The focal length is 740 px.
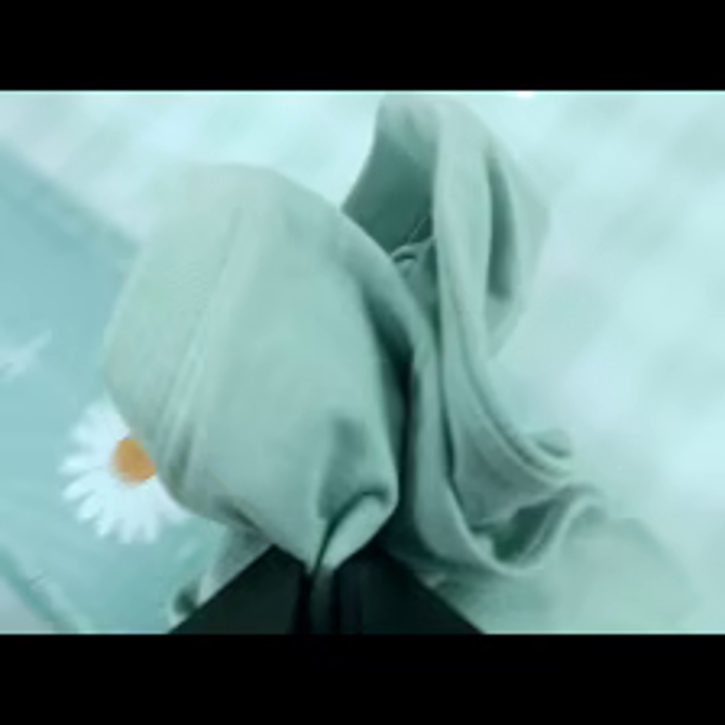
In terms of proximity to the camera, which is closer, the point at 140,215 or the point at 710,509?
the point at 710,509

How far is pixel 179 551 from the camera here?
0.505 m

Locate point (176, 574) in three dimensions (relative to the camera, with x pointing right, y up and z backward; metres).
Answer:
(-0.093, -0.115, -0.498)

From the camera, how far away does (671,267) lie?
1.543 ft

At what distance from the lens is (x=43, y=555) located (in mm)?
535

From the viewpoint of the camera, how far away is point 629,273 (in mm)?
475

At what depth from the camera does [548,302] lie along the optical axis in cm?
48.6

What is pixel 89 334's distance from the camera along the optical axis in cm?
59.3

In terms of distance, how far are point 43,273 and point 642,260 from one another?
46.6cm

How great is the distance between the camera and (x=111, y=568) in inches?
20.29

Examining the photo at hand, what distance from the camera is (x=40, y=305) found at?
61.7 cm

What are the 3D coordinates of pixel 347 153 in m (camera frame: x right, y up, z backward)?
(0.025, 0.192, -0.571)

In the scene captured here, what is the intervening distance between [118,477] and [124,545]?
5.1cm

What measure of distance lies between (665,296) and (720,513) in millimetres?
137

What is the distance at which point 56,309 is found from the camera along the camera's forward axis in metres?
0.612

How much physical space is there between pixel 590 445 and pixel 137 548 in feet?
1.006

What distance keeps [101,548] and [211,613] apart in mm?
411

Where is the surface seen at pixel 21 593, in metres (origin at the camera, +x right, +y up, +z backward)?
(-0.209, -0.136, -0.529)

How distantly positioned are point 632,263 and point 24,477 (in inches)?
17.98

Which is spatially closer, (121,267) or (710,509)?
(710,509)

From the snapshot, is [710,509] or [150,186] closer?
[710,509]
